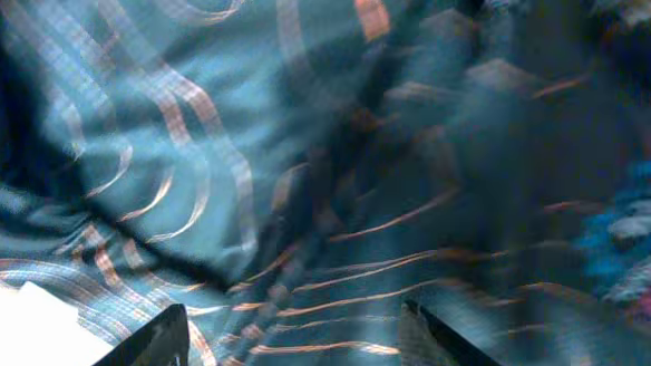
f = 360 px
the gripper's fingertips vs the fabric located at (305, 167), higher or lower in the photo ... lower
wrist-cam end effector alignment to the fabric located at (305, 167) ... right by 0.00 metres / up by 0.03 metres
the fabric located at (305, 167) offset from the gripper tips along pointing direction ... 0.03 metres
